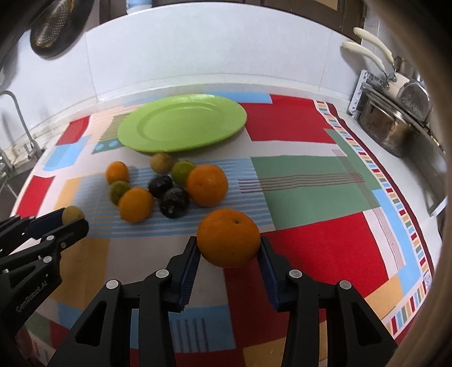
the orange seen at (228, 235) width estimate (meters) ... 0.039
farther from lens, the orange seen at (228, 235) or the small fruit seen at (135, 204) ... small fruit
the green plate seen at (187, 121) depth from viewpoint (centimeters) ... 27.5
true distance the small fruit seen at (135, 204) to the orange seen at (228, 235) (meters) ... 0.097
